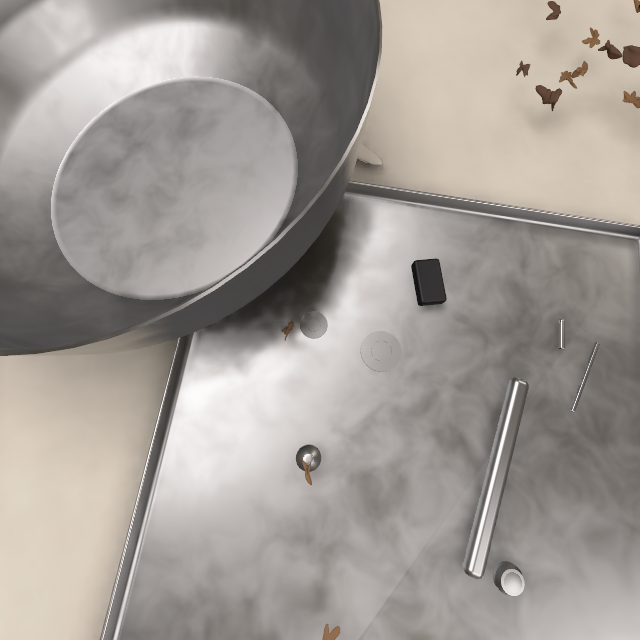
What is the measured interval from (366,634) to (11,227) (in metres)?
0.639

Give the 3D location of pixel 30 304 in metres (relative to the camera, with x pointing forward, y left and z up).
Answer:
(0.402, 0.326, 0.017)

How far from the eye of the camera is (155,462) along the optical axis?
0.414 m

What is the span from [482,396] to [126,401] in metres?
0.442

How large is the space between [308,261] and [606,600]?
1.709 feet

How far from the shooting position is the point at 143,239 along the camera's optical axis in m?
0.464

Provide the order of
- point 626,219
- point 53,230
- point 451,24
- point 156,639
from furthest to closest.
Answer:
point 451,24 → point 626,219 → point 53,230 → point 156,639

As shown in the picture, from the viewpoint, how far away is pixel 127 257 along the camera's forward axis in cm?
45.9

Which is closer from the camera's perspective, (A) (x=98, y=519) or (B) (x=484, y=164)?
(A) (x=98, y=519)

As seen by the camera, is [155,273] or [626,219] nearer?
[155,273]

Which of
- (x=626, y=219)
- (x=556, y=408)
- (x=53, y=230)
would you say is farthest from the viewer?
(x=626, y=219)

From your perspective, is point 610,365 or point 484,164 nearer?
point 610,365

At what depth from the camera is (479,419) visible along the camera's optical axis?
43.9cm

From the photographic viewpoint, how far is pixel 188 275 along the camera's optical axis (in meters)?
0.444

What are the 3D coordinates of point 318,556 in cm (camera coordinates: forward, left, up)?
(39.9, 0.2, -26.5)

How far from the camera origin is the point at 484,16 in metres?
0.600

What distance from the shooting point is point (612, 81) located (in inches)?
22.60

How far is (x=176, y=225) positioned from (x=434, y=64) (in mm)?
482

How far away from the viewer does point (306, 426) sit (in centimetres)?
43.2

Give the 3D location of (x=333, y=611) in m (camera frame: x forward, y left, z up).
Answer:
(0.387, -0.015, -0.317)

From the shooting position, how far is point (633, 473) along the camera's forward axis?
1.404ft

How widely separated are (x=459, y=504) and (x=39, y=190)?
67.7 cm

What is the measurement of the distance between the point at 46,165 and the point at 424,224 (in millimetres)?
535
